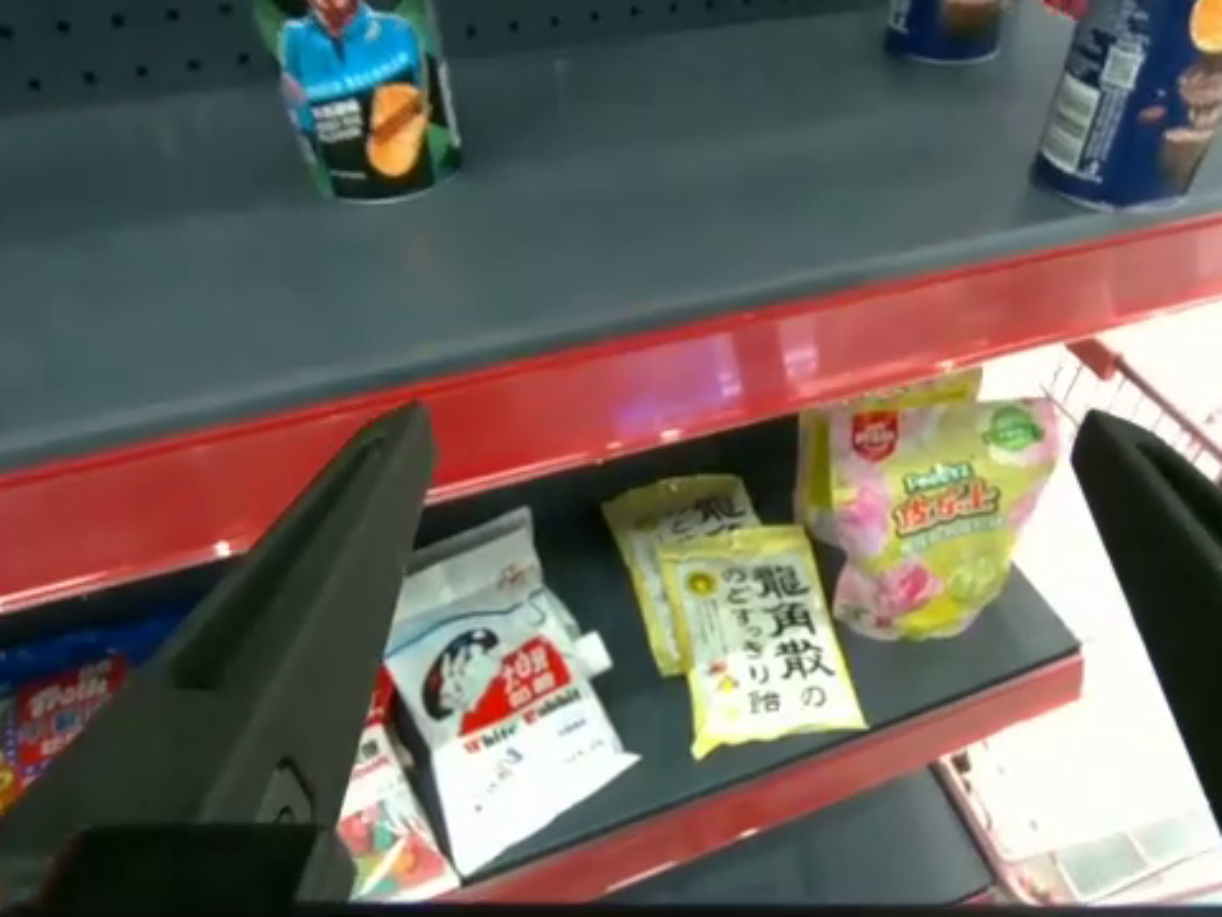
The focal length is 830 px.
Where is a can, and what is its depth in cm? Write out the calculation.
Pixel: (1159, 52)
Edges: (1068, 56), (1220, 121)
Span in the image = sqrt((1220 - 1068)^2 + (121 - 56)^2) = 165 px
Physical span ≈ 6.3 cm
Depth = focal length * physical span / span in the image = 830 * 6.3 / 165 = 31.7 cm
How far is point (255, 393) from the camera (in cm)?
26.0
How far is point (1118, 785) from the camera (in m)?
1.031
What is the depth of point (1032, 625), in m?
0.694
